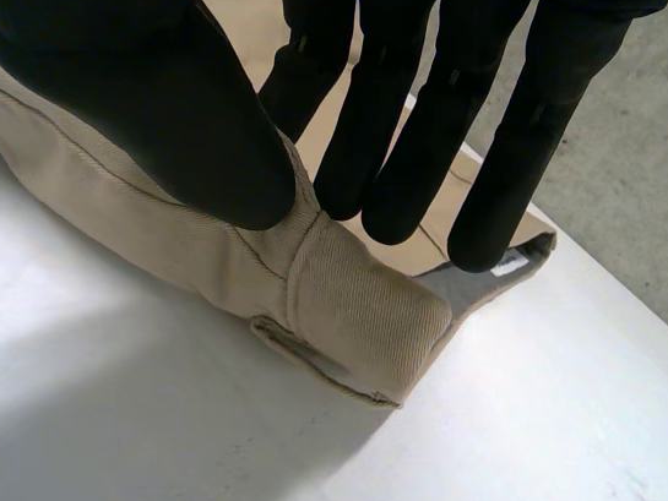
| the spot at pixel (644, 77) camera distance (centimeters) | 53.0 |
| the spot at pixel (85, 451)-the spot at pixel (341, 376) closer to camera | spot at pixel (85, 451) |
| the spot at pixel (522, 28) farther than the spot at pixel (250, 412) by (centimeters) | 42.1 |
| the spot at pixel (45, 261) depth value (centimeters) | 15.8 |
| estimated depth of the spot at pixel (6, 301) (centimeters) | 14.2 |
